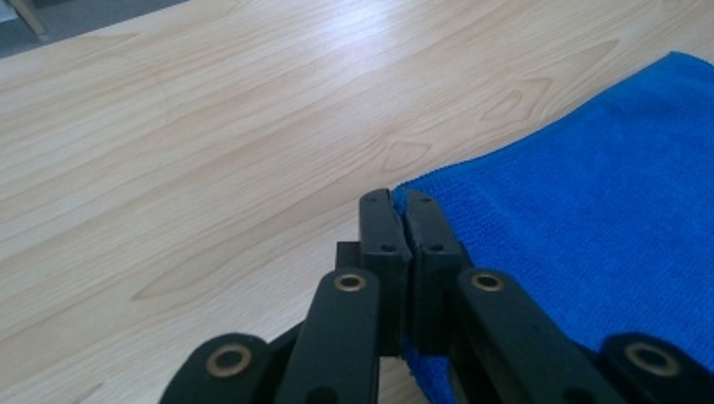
how much further back is the spot at pixel 683,253 compared to the spot at pixel 434,214
(in inches) Leave out the unit.
3.0
The spot at pixel 157,323 from the spot at pixel 683,253, distance (inches)? Leave out the unit.
9.2
how much deeper in the frame is the spot at pixel 459,168 than the spot at pixel 99,357
(in inches) Leave out the unit.
1.9
